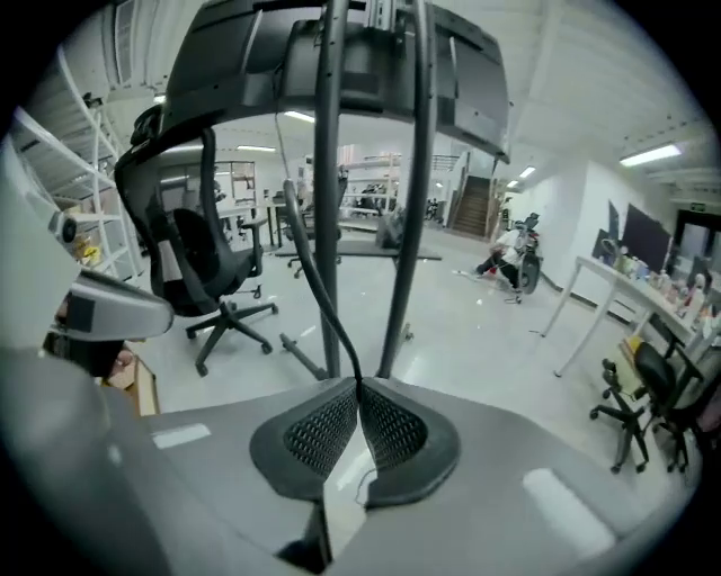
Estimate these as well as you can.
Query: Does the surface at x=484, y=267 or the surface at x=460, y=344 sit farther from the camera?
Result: I think the surface at x=484, y=267.
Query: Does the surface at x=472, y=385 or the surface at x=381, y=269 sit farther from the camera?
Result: I think the surface at x=381, y=269.
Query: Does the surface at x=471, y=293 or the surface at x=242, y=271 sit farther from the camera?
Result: I think the surface at x=471, y=293.
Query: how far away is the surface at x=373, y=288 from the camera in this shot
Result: About 5.2ft from the camera.
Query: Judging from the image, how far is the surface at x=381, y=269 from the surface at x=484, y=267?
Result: Best guess: 4.7ft.
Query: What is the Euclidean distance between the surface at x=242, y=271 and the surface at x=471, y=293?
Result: Roughly 6.3ft.
